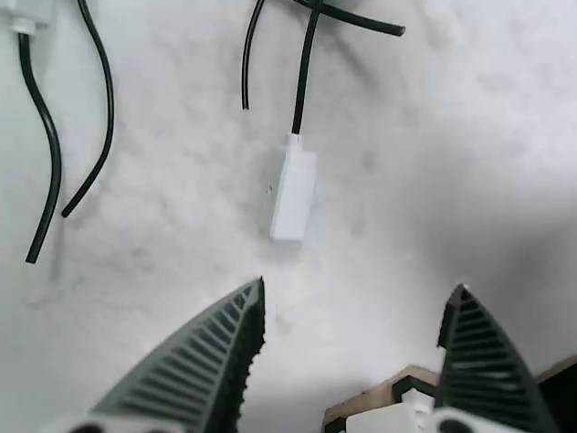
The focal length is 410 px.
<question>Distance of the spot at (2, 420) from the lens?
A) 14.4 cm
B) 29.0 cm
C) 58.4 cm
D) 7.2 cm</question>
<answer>B)</answer>
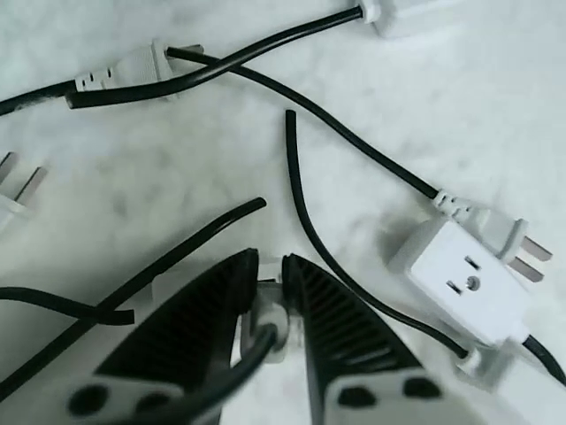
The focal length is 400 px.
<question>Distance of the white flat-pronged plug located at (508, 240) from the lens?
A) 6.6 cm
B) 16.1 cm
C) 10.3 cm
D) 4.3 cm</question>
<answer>B)</answer>
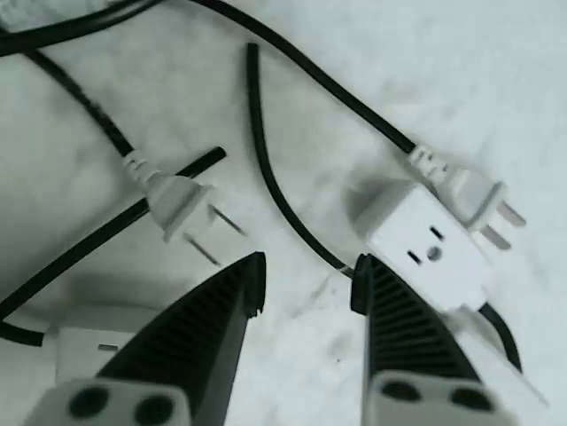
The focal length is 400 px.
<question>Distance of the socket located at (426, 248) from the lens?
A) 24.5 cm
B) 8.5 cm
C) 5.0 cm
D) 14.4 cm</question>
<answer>D)</answer>
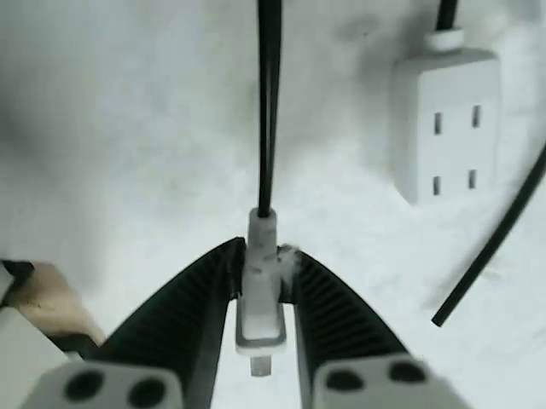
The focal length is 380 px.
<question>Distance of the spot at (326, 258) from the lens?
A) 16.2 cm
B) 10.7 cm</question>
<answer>A)</answer>
